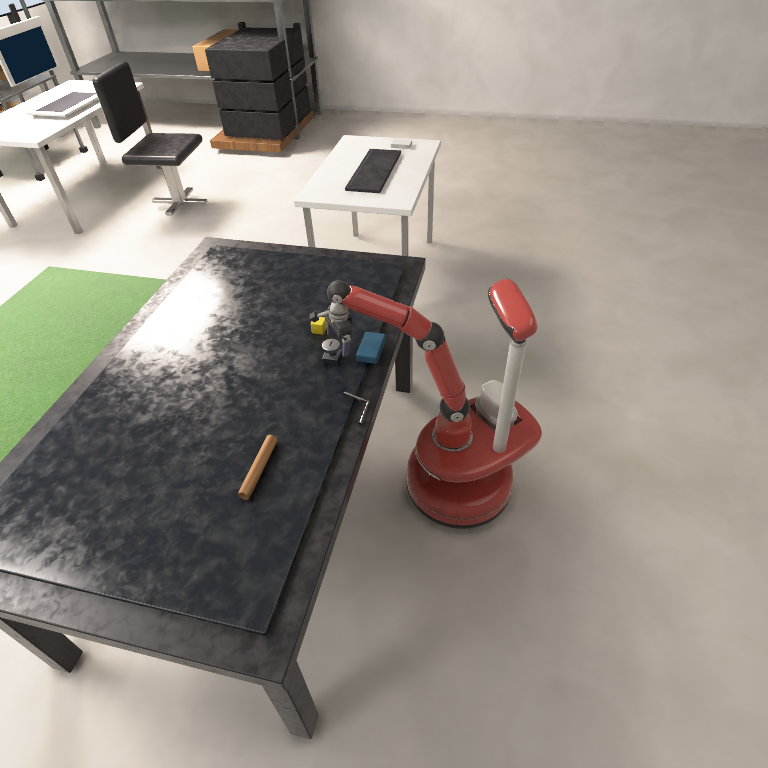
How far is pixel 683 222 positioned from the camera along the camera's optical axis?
4.20 m

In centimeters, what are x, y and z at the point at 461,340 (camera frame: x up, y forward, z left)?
(26.3, 328.5, -46.9)

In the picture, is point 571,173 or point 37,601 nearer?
point 37,601

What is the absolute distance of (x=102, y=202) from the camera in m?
4.80

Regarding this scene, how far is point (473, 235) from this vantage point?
4.17 metres

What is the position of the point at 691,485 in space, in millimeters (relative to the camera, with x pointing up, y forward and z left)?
(-467, 2495, -1414)

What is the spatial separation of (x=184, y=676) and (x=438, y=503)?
45.53 inches

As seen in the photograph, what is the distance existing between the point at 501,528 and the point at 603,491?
52.5 cm

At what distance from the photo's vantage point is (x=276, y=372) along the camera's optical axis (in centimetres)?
196.5

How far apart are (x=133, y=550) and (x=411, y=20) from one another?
590.0 cm

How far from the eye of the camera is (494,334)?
3315mm

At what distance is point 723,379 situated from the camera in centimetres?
297.3

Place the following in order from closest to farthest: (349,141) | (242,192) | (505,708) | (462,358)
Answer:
(505,708)
(462,358)
(349,141)
(242,192)

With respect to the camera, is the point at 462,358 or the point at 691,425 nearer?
the point at 691,425

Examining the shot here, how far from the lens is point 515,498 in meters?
2.48

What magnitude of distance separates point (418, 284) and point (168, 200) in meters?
3.16

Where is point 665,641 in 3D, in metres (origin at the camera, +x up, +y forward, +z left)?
(-0.956, 2.014, -1.045)

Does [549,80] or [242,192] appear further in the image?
[549,80]

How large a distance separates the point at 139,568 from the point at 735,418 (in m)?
2.80

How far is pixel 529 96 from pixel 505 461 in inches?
199.00

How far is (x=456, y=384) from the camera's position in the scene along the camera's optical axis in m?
1.98

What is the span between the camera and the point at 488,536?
234.5cm

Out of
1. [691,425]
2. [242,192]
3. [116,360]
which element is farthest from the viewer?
[242,192]
